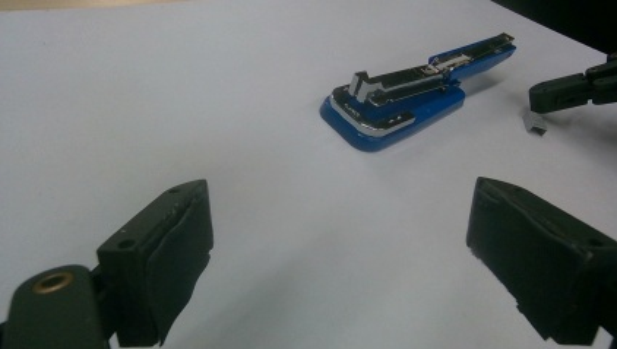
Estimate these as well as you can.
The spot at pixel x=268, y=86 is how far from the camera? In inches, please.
It's roughly 9.9 in from the lens.
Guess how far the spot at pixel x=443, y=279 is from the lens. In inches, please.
Roughly 6.5 in.
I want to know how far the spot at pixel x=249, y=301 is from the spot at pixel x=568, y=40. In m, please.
Roughly 0.573 m in a straight line.
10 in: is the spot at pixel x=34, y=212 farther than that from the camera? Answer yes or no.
No.
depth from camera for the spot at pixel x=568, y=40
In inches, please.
The camera is 18.1 in from the spot at pixel x=568, y=40.
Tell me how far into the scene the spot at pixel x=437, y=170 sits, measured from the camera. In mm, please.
The depth is 220 mm.
